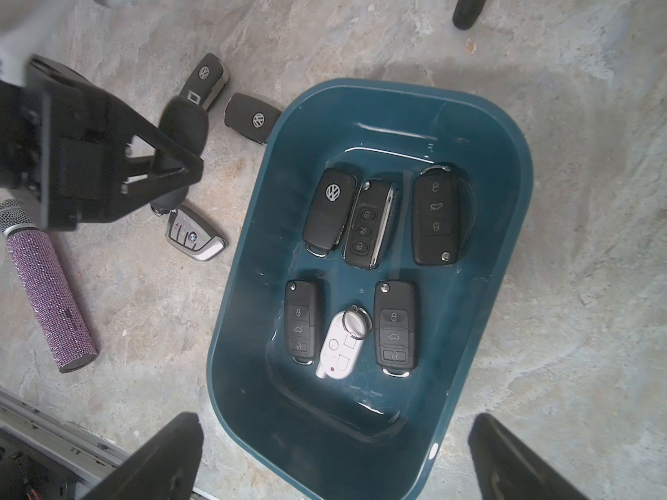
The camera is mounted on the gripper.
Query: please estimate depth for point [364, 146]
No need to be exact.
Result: 24 centimeters
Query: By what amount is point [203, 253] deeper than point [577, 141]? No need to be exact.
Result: 10 centimeters
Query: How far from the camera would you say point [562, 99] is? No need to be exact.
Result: 20 centimeters
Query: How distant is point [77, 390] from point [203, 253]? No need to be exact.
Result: 28 centimeters
